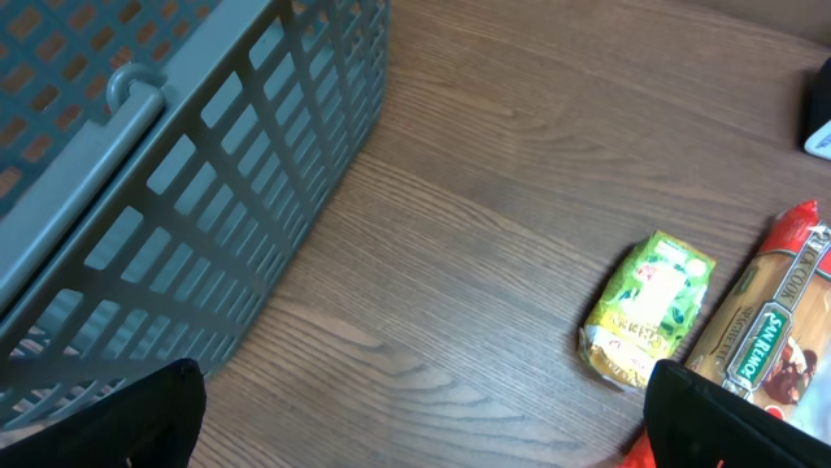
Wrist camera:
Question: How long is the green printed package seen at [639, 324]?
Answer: 0.136 m

